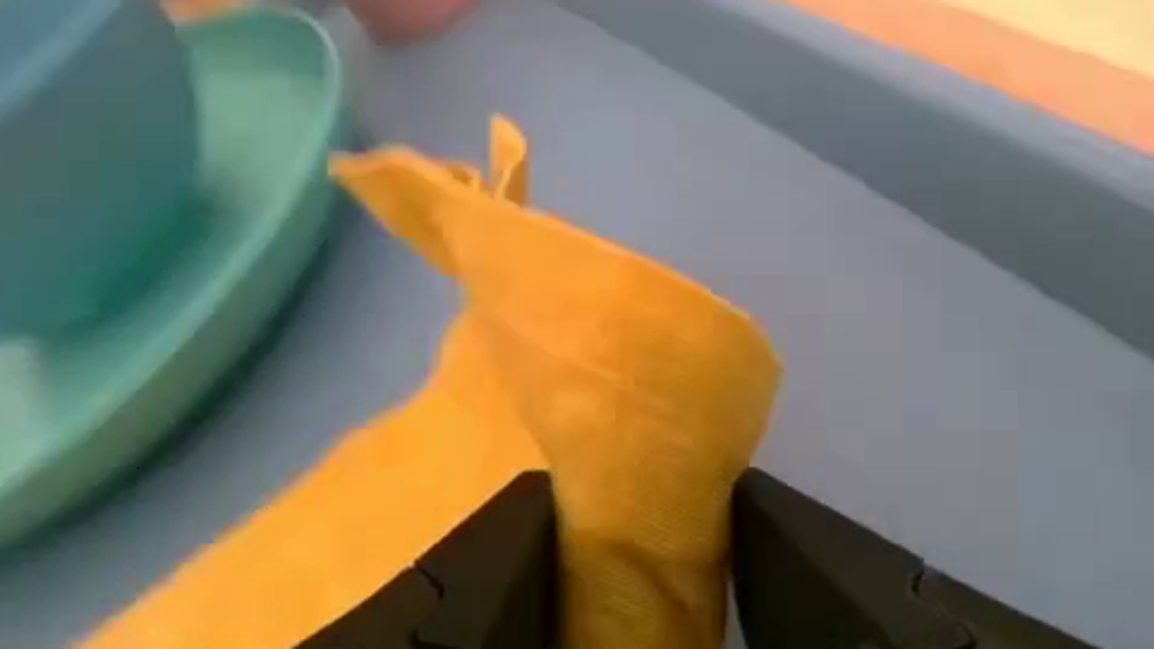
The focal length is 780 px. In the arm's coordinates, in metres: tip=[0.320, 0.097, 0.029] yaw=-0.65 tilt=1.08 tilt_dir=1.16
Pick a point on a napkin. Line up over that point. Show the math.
Napkin: pixel (616, 386)
Where the gripper would land: (636, 497)
Offset right in the image ≈ 0.006 m, after correcting for the viewing angle (in raw pixels, the point is left of the landing spot)
Offset up in the image ≈ 0.002 m
Image right, in the arm's axes = (cos(yaw), sin(yaw)) = (cos(-0.65), sin(-0.65)) = (0.796, -0.605)
Image up, in the arm's axes = (-sin(yaw), cos(yaw)) = (0.605, 0.796)
Move = offset right × image right + offset up × image up = 0.006 × (0.796, -0.605) + 0.002 × (0.605, 0.796) = (0.006, -0.002) m
Target = tip + move = (0.320, 0.097) + (0.006, -0.002) = (0.326, 0.095) m
Distance to move = √(0.006² + (-0.002)²) = 0.006 m
Already lined up (within 0.02 m)? 0.006 < 0.02, so yes
